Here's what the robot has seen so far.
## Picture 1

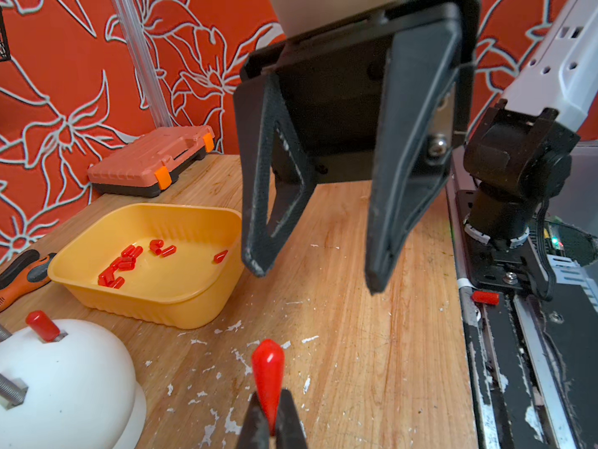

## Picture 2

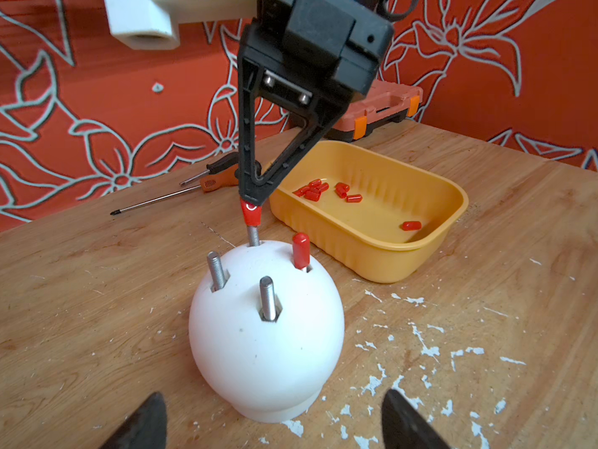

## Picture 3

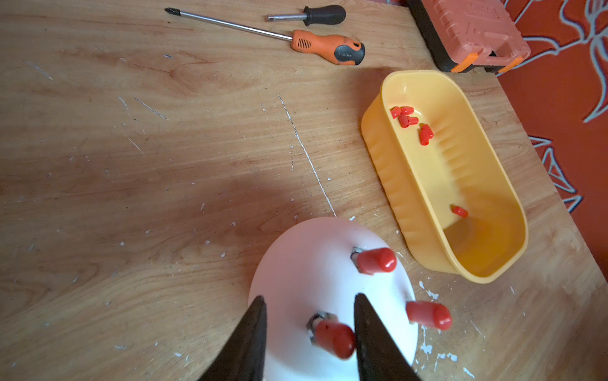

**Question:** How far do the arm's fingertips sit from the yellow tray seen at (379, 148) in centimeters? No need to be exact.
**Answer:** 22 centimetres.

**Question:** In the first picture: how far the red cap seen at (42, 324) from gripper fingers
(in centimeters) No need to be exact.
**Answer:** 19 centimetres.

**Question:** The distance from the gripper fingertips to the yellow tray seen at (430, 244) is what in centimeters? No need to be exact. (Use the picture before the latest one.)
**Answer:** 27 centimetres.

